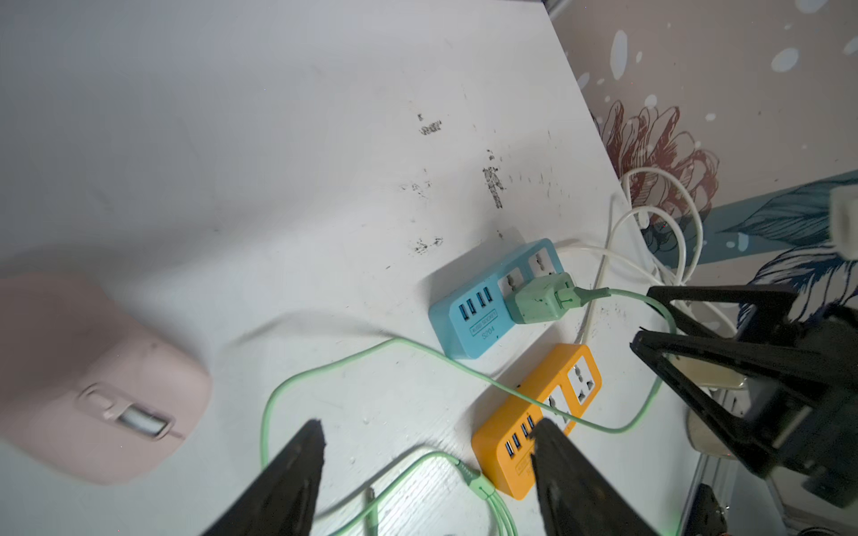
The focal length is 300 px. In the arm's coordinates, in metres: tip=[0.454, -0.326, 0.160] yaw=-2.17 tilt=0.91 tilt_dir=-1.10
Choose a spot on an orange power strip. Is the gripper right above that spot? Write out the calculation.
Orange power strip: at (564, 382)
Spot straight below the gripper: (323, 393)
Error right in the image: about 0.222 m
Error up in the image: about 0.001 m
Image right, in the arm's axes = (cos(yaw), sin(yaw)) = (cos(-2.17), sin(-2.17)) = (-0.564, -0.826)
Image up, in the arm's axes = (-sin(yaw), cos(yaw)) = (0.826, -0.564)
Move = error right * image right + error up * image up = 0.222 * (-0.564, -0.826) + 0.001 * (0.826, -0.564) = (-0.124, -0.184) m
Goal = tip + move = (0.454, -0.326) + (-0.124, -0.184) = (0.330, -0.510) m
Length of the move = sqrt((-0.124)^2 + (-0.184)^2) = 0.222 m
Lined up (within 0.02 m)? 0.222 >= 0.02, so no
